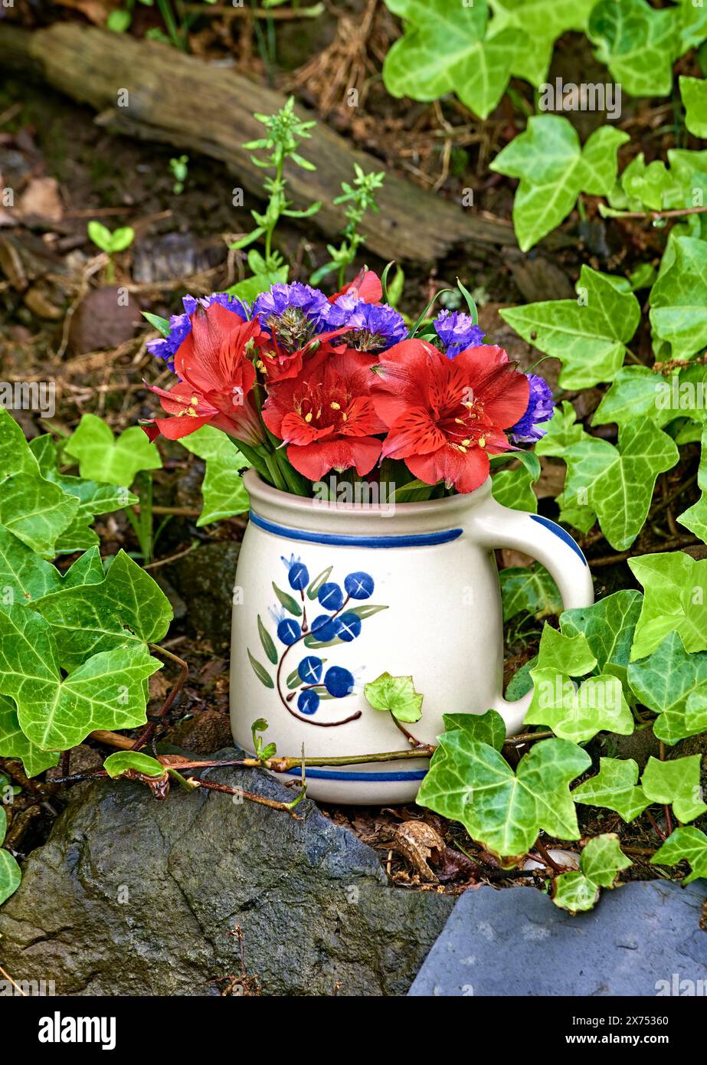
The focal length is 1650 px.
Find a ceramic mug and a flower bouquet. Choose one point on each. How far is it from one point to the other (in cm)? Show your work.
Ceramic mug: at (374, 623), depth ~ 64.0 cm
Flower bouquet: at (346, 390), depth ~ 63.6 cm
Gap in the image plane ~ 9.1 cm
Depth gap = 64.0 - 63.6 = 0.4 cm
Straight-line distance = sqrt(gap in the image plane**2 + depth gap**2) = sqrt(9.1**2 + 0.4**2) = 9.1 cm
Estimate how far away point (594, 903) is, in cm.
60.1
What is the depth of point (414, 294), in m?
0.916
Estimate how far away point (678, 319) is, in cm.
74.7
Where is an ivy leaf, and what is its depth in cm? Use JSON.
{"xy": [505, 792], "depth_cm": 61.1}
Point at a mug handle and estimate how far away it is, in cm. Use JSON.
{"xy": [545, 554], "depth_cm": 66.0}
